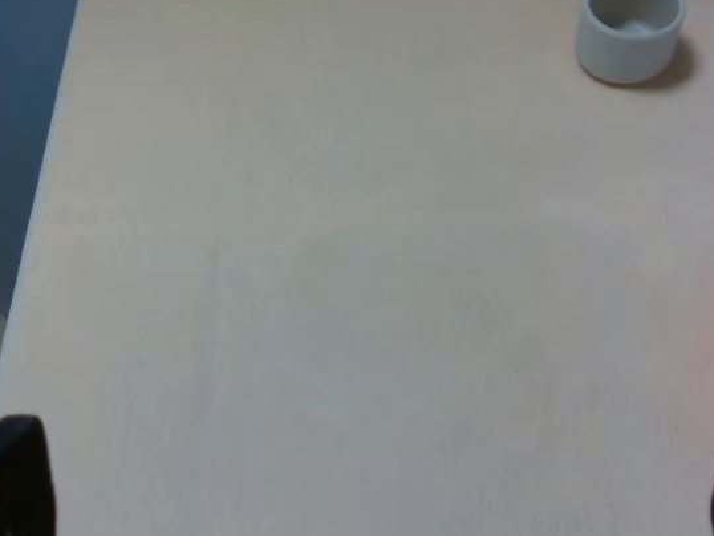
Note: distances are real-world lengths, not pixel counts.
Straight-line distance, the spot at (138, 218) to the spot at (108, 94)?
97 mm
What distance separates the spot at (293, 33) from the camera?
505 mm
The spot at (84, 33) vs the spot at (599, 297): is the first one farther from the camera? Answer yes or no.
yes
